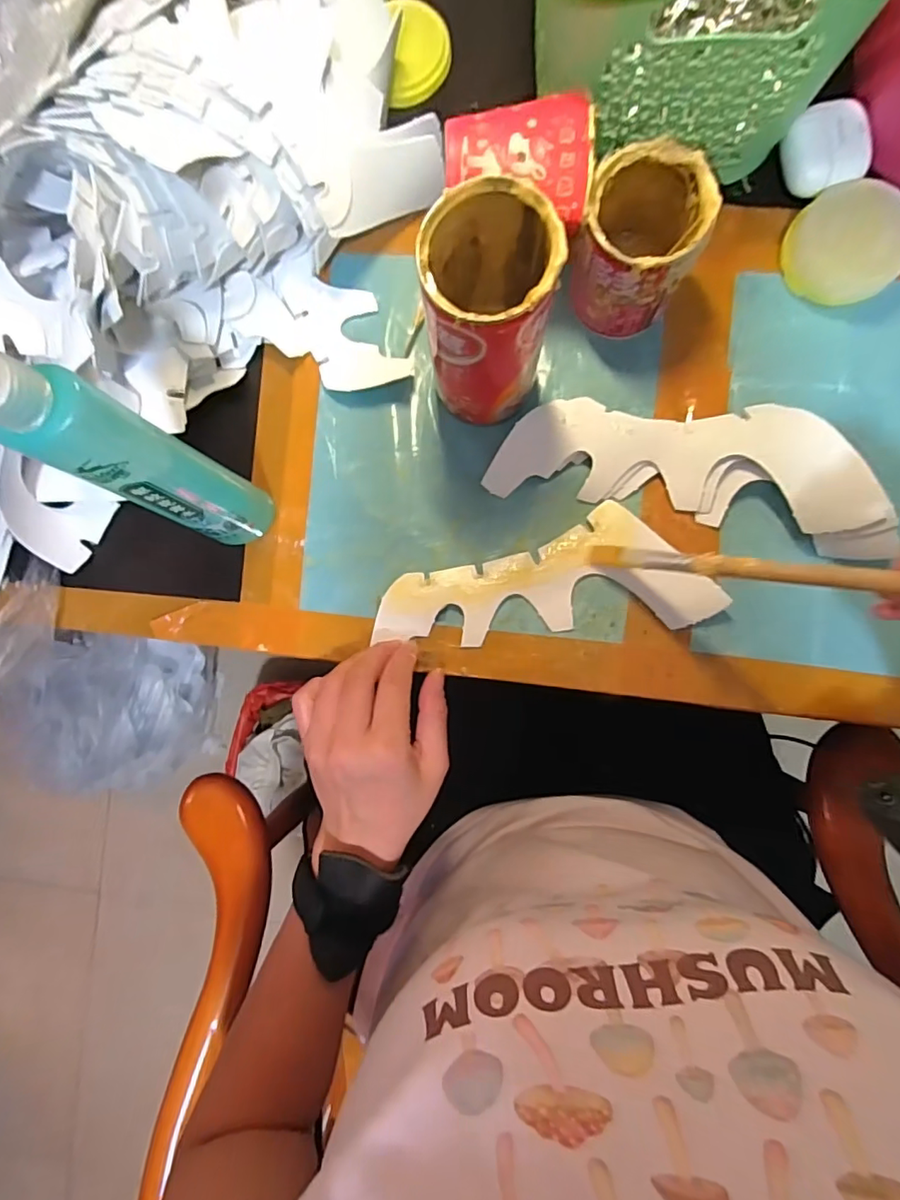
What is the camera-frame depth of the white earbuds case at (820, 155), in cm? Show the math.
Edges: (813, 104), (813, 198)
Real span across the view ≈ 5.8 cm
Apparent span = 198 − 104 = 94 px
Focal length ≈ 540 px
Depth = focal length × real span / apparent span = 540 × 5.8 / 94 = 33.3 cm
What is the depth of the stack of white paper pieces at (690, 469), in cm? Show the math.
Edges: (499, 446), (897, 523)
Real span across the view ≈ 25.1 cm
Apparent span = √((897 − 499)² + (523 − 446)²) = 405 px
Depth = focal length × real span / apparent span = 540 × 25.1 / 405 = 33.5 cm
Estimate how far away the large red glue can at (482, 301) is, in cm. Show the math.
Edges: (491, 176), (491, 424)
Real span across the view ≈ 13.8 cm
Apparent span = 424 − 176 = 248 px
Depth = focal length × real span / apparent span = 540 × 13.8 / 248 = 30.0 cm
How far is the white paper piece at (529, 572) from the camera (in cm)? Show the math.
Edges: (371, 631), (730, 599)
Real span across the view ≈ 23.6 cm
Apparent span = √((730 − 371)² + (631 − 599)²) = 360 px
Depth = focal length × real span / apparent span = 540 × 23.6 / 360 = 35.4 cm
